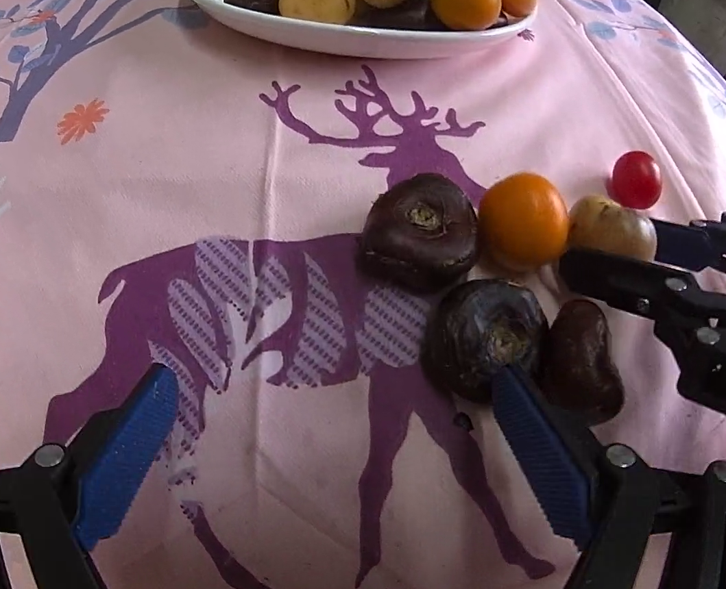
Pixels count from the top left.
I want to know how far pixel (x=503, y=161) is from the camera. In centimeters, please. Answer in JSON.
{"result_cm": 18.9}
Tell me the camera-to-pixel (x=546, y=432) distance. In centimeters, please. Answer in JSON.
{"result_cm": 8.6}
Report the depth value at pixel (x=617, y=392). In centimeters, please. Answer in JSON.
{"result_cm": 11.7}
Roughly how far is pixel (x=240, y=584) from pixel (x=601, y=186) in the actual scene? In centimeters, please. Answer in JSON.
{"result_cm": 23.4}
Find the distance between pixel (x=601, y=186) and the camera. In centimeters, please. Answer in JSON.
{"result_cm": 19.2}
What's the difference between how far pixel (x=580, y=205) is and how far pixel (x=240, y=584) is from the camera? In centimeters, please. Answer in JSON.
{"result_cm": 4.6}
